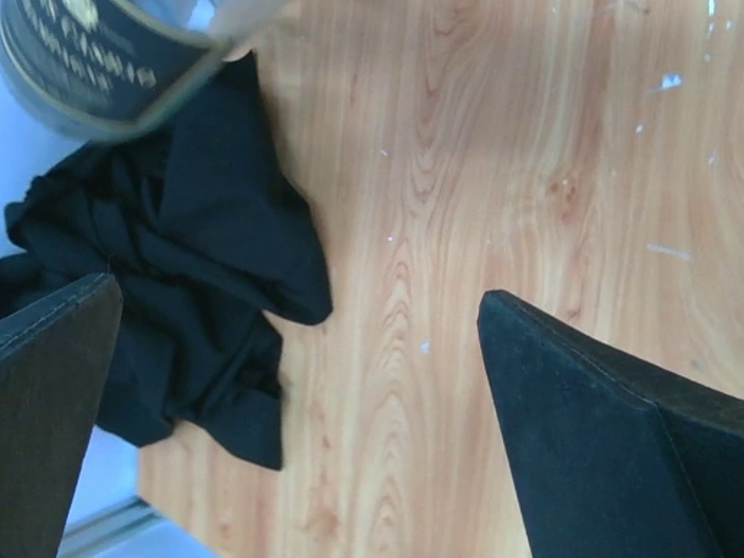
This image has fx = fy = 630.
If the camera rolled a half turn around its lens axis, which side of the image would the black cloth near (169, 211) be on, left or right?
Right
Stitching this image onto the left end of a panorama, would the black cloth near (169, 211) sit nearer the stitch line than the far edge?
No
